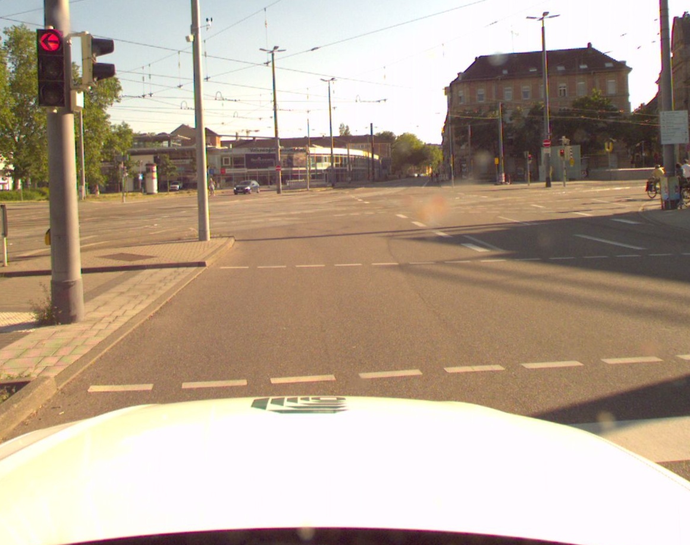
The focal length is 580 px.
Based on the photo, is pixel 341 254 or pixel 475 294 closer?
pixel 475 294

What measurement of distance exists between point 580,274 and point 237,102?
68.5 feet

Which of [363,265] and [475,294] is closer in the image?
[475,294]

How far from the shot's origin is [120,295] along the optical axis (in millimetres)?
7731

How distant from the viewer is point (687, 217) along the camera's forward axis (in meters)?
19.8

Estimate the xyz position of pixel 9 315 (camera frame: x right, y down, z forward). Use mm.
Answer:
(-3990, 501, 6657)

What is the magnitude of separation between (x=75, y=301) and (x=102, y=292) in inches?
75.3

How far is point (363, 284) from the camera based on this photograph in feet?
28.3

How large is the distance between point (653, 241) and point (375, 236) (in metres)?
6.49

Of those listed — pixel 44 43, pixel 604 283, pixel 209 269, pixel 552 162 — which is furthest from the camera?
pixel 552 162

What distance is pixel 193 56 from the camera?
12798mm

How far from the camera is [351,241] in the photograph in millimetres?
14353

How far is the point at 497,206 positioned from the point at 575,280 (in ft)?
57.7

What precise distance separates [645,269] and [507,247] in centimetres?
346

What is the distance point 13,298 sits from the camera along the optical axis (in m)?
7.76

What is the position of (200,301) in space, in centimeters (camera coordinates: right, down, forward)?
(-187, 36, 741)

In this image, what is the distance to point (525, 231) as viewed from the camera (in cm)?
1649

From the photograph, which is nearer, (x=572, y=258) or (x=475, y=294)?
(x=475, y=294)

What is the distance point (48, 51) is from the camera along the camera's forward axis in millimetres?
5474

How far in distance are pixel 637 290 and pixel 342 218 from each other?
1350 cm

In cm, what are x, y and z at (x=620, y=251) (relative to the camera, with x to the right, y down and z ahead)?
(550, -48, 1233)

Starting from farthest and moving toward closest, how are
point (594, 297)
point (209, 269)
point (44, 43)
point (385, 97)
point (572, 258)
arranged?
point (385, 97) → point (572, 258) → point (209, 269) → point (594, 297) → point (44, 43)

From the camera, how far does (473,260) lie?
37.3 feet
